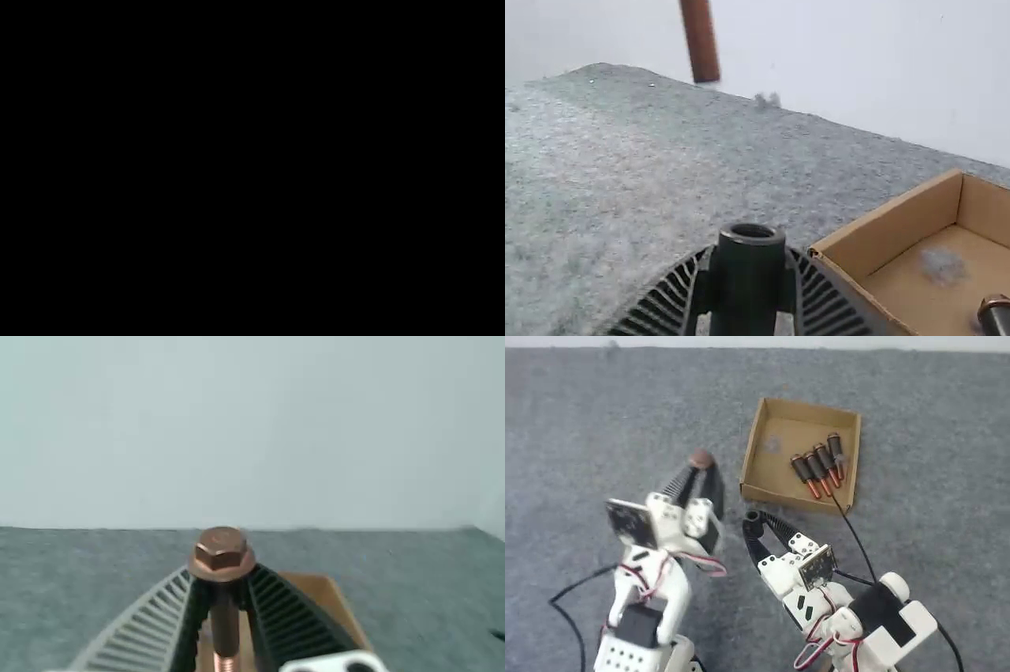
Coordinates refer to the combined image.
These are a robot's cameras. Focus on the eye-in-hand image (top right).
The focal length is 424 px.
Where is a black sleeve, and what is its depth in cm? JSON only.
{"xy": [747, 292], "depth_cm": 11.5}
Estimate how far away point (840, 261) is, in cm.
21.3
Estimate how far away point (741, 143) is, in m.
0.42
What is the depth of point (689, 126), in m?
0.46
